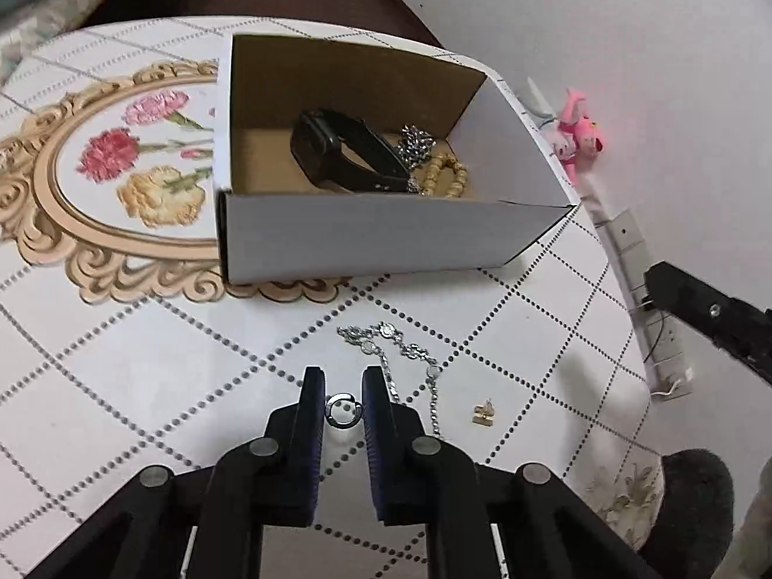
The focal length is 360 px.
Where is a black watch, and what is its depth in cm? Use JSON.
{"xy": [318, 132], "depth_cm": 18.5}
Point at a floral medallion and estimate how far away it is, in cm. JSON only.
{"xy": [101, 187], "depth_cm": 17.2}
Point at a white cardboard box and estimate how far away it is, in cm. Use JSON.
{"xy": [283, 230], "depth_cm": 13.5}
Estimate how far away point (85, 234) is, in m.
0.159
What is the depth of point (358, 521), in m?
0.137
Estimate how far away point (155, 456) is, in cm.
12.7
